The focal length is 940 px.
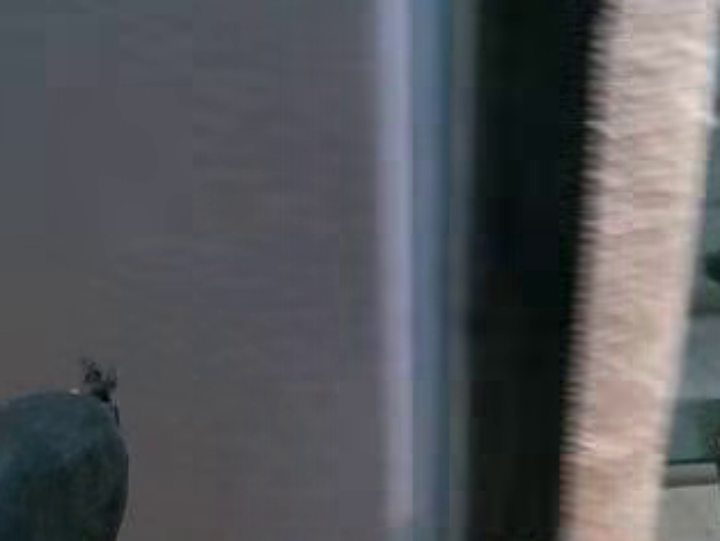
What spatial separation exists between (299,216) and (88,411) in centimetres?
3.5

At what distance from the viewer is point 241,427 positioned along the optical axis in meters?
0.118

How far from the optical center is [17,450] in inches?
2.98

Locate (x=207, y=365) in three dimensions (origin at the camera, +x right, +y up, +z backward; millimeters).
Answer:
(-19, -12, -115)

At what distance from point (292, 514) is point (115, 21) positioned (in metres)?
0.066

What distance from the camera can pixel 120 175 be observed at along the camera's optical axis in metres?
0.106

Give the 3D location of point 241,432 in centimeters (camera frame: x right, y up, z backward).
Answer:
(-1.5, -2.1, -11.8)

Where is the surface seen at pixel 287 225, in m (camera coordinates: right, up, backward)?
(-0.008, 0.005, -0.111)

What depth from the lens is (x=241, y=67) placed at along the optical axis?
10.4 cm

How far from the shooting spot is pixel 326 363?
0.385ft

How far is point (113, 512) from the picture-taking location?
91 millimetres

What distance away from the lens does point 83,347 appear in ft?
0.363

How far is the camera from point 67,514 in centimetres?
7.9

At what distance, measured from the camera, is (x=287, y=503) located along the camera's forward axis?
0.402ft

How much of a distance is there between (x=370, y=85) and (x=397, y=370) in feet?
0.119
